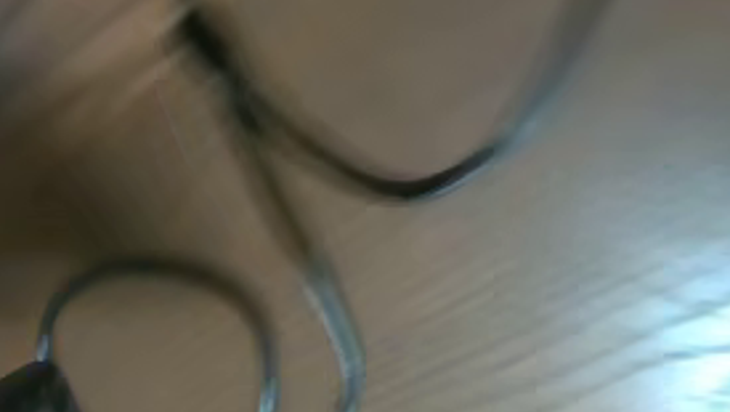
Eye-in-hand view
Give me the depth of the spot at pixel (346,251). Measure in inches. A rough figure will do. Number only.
12

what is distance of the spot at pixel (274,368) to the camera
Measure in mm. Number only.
329

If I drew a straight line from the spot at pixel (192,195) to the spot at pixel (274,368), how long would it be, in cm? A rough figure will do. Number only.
7

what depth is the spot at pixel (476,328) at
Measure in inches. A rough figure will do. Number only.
11

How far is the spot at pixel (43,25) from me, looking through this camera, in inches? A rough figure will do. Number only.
13

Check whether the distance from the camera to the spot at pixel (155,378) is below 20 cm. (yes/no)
No

